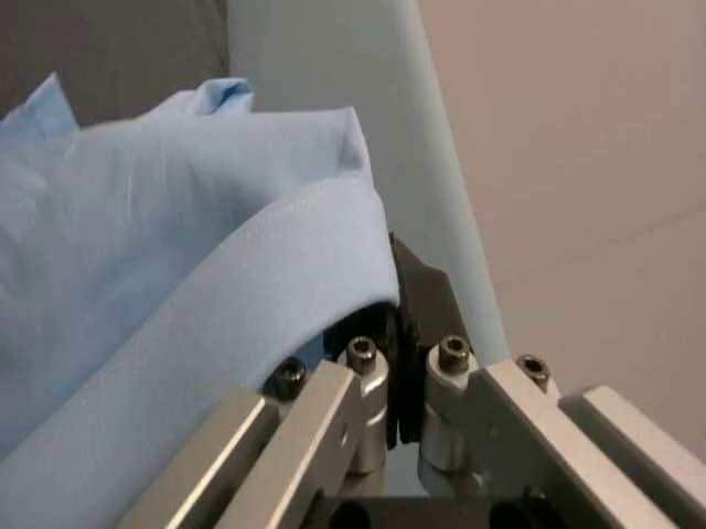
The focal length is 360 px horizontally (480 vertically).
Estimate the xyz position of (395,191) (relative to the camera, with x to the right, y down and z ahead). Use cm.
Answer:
(7.3, -9.1, 57.5)

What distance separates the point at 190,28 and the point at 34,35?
0.288 meters

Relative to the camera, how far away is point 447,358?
0.297 feet

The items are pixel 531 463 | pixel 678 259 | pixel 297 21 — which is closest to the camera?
pixel 531 463

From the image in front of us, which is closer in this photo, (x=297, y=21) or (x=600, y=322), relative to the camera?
(x=600, y=322)

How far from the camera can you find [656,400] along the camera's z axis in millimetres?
437

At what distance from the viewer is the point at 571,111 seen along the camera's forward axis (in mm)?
551

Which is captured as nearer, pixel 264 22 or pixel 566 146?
pixel 566 146

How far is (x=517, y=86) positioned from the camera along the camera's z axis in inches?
22.96

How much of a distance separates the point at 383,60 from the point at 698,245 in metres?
0.512

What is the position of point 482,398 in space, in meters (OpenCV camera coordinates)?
(0.029, 0.022, 0.079)

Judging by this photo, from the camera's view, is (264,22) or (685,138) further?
(264,22)

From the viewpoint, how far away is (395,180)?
581 millimetres

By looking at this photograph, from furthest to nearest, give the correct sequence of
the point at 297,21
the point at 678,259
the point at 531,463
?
the point at 297,21 → the point at 678,259 → the point at 531,463

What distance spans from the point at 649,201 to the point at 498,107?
234 mm

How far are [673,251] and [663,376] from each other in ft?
0.419

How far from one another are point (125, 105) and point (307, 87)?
0.343m

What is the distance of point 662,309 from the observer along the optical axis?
18.02 inches

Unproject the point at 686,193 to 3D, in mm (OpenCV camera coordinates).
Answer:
(460, -76, 484)

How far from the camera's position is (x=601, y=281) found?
48.3 centimetres

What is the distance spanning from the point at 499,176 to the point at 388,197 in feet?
0.563

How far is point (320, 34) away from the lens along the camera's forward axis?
2.326 feet

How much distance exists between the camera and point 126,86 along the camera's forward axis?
419 millimetres
